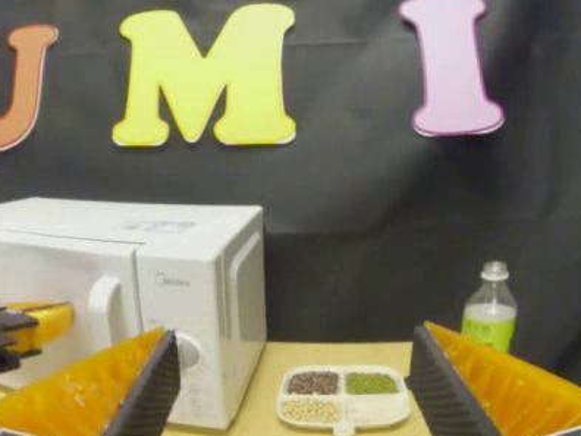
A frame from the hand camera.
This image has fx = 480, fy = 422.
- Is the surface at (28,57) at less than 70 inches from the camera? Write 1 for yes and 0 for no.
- 1
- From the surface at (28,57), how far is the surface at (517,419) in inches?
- 39.7 inches
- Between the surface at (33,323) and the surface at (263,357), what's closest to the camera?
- The surface at (33,323)
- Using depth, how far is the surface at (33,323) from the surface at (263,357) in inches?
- 16.1 inches
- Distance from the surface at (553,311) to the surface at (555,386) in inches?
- 33.4 inches
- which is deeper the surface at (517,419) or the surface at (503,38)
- The surface at (503,38)
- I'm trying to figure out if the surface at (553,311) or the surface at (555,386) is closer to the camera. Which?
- The surface at (555,386)
